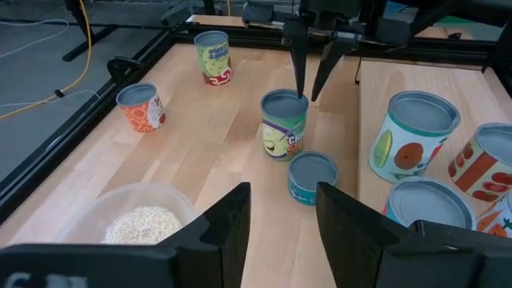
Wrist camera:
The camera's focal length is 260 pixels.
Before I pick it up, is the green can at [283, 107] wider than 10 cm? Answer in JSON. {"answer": false}
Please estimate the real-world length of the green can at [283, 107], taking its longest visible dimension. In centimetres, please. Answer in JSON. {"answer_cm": 10.1}
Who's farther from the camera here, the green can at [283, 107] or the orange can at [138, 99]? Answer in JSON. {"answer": "orange can"}
